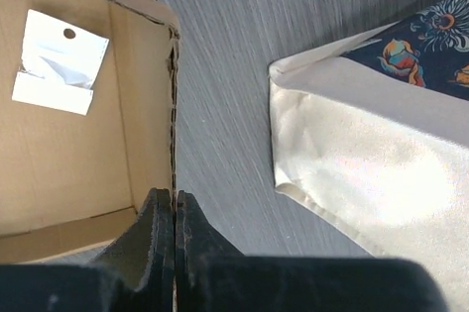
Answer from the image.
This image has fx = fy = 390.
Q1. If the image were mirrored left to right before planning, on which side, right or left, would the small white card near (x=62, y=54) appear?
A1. right

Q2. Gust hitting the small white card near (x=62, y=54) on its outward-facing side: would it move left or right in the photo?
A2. right

